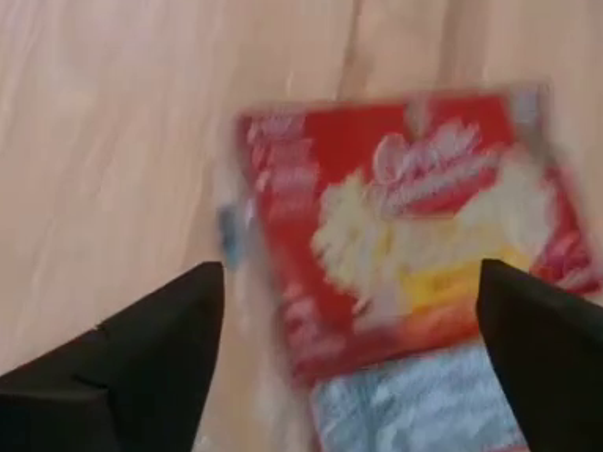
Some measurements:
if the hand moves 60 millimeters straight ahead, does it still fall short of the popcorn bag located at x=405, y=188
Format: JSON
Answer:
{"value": true}
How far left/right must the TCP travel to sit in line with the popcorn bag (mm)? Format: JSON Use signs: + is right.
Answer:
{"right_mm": 30}
